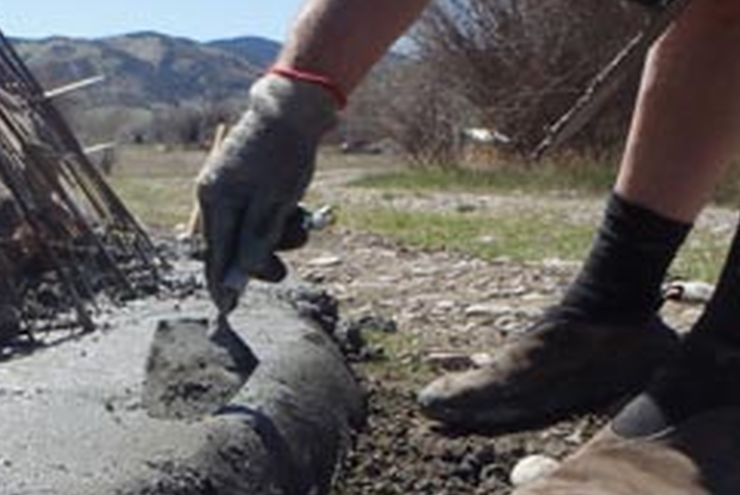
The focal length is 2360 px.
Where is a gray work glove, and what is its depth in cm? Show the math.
Location: (262, 186)
Edge pixels: (219, 308), (296, 81)
Span in pixels = √((296 - 219)² + (308 - 81)²) = 240 px
True span ≈ 18.9 cm
Depth = focal length · true span / span in pixels = 2360 · 18.9 / 240 = 185.8 cm
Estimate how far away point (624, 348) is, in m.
2.079
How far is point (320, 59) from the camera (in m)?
1.878
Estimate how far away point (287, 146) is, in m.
1.854
